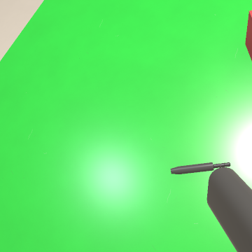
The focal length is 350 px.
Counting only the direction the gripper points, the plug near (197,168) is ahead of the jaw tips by 15.1 centimeters.
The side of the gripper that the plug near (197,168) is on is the right.
